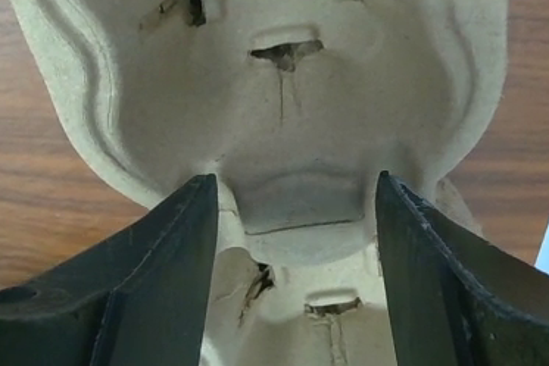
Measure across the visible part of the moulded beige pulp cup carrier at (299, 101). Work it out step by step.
Physical size ≈ 10.3 cm
Opposite edges: (53, 101), (496, 101)
Size in the image = 496 - 53 = 443 px
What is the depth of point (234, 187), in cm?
15.0
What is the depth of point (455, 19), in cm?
12.6
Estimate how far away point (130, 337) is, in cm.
7.2
